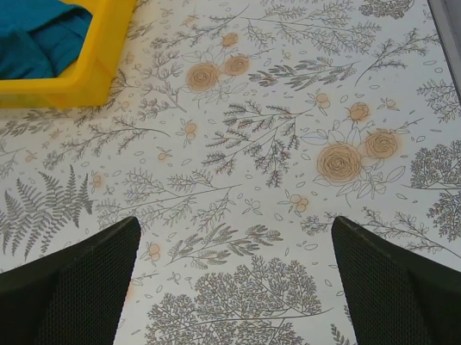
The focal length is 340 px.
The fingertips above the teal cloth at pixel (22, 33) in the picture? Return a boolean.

False

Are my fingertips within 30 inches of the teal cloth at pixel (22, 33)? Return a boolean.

True

